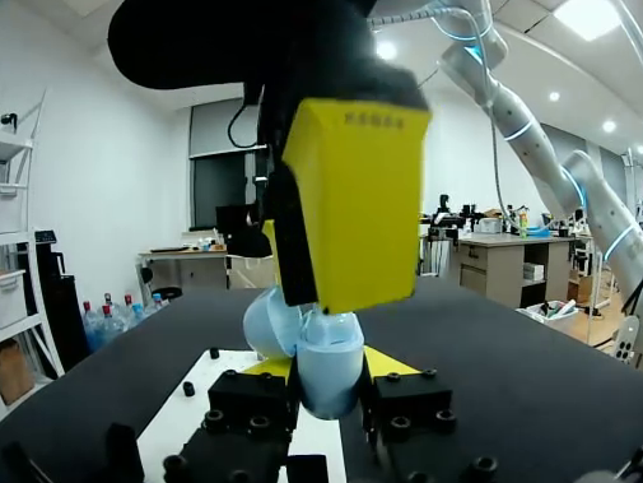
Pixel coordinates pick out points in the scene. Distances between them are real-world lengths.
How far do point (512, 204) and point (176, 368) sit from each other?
11.771ft

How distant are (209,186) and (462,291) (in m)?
3.146

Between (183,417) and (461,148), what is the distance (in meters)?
3.292

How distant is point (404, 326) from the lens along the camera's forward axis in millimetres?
374

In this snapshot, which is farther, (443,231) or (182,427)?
(443,231)

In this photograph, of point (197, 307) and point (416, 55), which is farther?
point (416, 55)

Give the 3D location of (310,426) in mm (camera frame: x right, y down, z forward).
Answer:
(-10, 143, 172)

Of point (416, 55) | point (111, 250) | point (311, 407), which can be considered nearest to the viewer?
point (311, 407)

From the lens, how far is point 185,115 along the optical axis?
2.871m

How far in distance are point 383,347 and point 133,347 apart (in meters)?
0.356

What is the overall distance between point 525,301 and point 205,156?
366.1 cm

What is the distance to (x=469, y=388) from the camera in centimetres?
20.0

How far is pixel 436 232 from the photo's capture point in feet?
7.261

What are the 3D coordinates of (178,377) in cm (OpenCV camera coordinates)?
(-16.0, 15.0, 24.0)

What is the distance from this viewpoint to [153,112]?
7.835ft

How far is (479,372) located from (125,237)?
2.724 meters

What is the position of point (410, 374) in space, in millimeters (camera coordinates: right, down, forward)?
(32, 47, 84)

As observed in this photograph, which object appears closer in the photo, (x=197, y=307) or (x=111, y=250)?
(x=197, y=307)

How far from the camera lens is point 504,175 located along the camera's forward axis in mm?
2709

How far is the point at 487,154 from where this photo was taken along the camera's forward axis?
104.83 inches

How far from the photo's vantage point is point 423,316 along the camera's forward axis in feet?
1.335

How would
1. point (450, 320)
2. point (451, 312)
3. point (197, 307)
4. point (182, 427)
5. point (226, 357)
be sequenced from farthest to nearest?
1. point (197, 307)
2. point (451, 312)
3. point (450, 320)
4. point (226, 357)
5. point (182, 427)

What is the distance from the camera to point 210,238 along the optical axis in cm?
248.6
